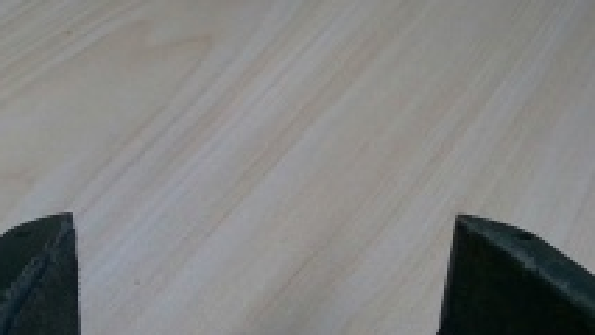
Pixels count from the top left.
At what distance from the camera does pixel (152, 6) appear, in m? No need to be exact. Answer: 0.22
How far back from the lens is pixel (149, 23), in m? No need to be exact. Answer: 0.21
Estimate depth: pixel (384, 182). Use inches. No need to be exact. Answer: 8
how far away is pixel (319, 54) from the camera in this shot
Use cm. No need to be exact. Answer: 22
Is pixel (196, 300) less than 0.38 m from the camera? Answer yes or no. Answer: Yes.
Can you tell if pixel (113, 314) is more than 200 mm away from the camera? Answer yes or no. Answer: No.
